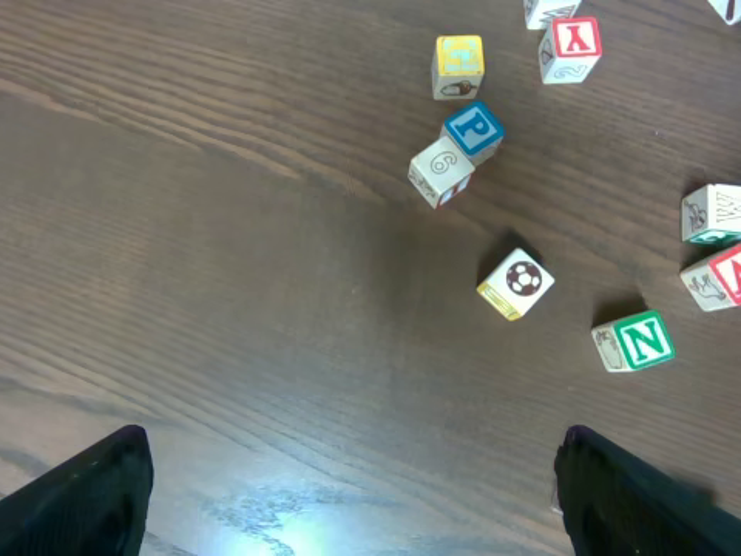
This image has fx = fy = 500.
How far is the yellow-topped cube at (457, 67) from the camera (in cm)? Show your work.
True size ≈ 3.4 cm
Opposite edges: (433, 67), (483, 67)
Apparent size = 483 - 433 = 50 px
Depth = focal length × true size / apparent size = 500 × 3.4 / 50 = 34.0 cm
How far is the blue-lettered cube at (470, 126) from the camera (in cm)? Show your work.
True size ≈ 3.5 cm
Opposite edges: (457, 113), (495, 151)
Apparent size = √((495 - 457)² + (151 - 113)²) = 54 px
Depth = focal length × true size / apparent size = 500 × 3.5 / 54 = 32.4 cm
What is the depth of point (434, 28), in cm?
37.5
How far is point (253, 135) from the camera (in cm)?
36.2
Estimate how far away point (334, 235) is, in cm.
34.4
